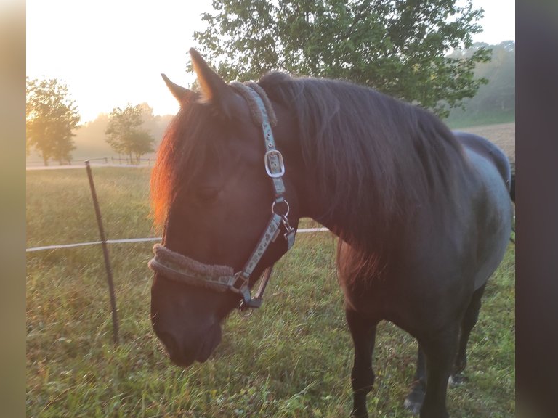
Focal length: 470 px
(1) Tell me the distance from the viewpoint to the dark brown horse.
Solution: about 109.0 cm
